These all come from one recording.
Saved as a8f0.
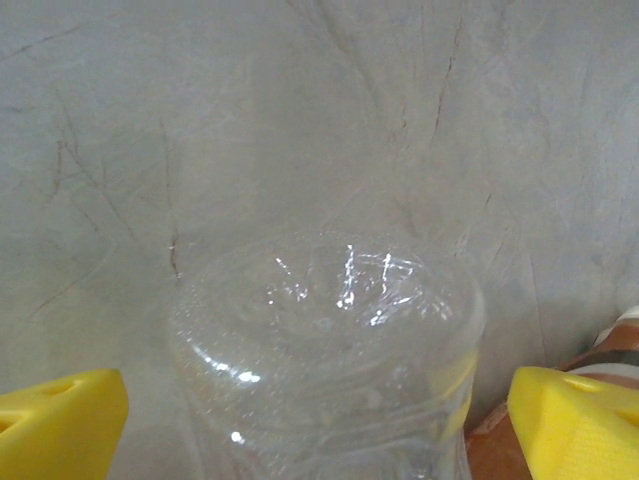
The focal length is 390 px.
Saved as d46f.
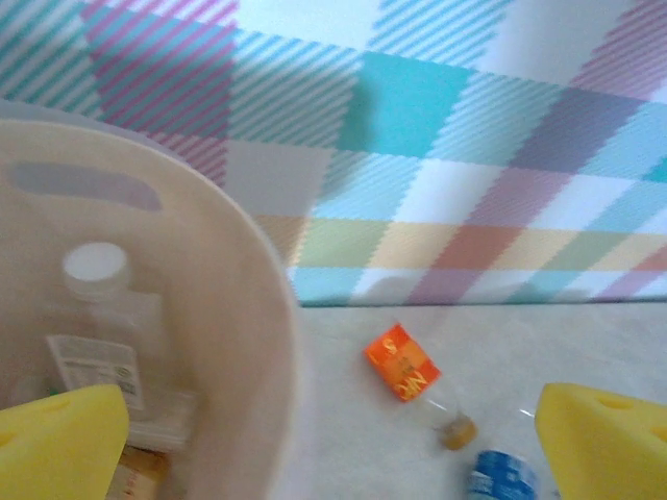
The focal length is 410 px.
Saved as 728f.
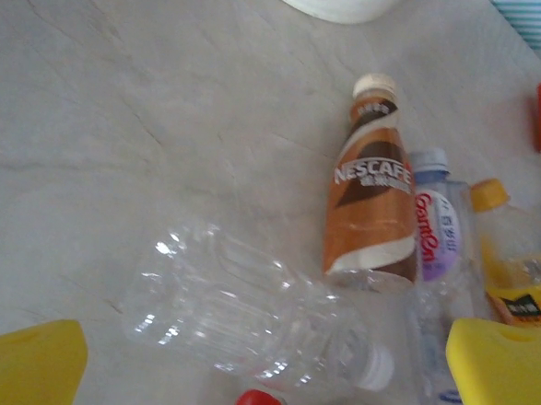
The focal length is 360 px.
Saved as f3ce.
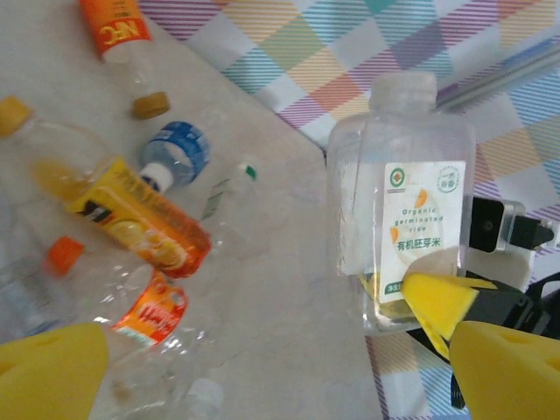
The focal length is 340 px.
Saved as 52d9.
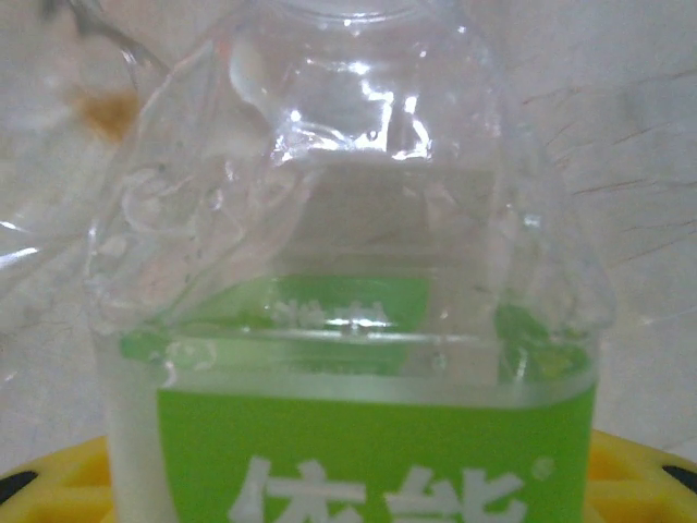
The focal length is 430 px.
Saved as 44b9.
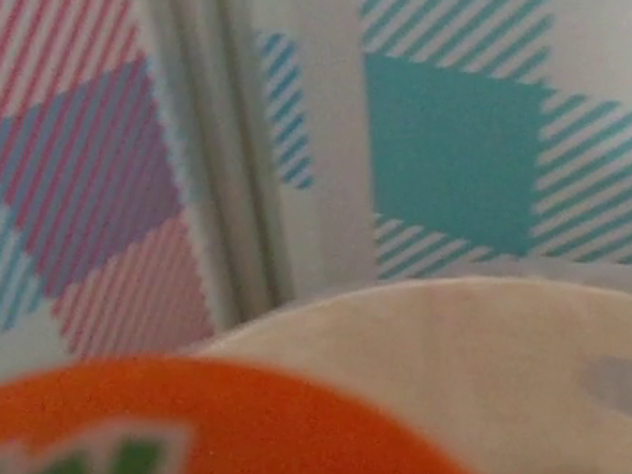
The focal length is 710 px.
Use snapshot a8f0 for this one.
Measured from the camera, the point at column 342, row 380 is 13.3 centimetres away.
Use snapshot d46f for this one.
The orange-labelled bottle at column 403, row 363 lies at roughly 46.2 centimetres from the camera.
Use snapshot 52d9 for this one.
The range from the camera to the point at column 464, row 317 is 10.3 centimetres.
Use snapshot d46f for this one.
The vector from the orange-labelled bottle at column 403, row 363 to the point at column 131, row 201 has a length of 33.5 centimetres.
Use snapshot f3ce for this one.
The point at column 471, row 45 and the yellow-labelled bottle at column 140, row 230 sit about 69.8 centimetres from each other.
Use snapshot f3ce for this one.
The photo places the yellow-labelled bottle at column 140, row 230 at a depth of 29.6 centimetres.
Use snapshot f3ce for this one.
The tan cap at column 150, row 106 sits 38.1 centimetres from the camera.
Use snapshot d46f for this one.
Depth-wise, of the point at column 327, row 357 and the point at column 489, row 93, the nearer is the point at column 489, row 93.
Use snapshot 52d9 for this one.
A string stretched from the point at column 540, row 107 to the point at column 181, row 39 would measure 8.7 centimetres.
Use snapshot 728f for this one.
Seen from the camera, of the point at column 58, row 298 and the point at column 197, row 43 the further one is the point at column 197, row 43.
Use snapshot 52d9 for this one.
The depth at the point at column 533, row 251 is 10.4 centimetres.
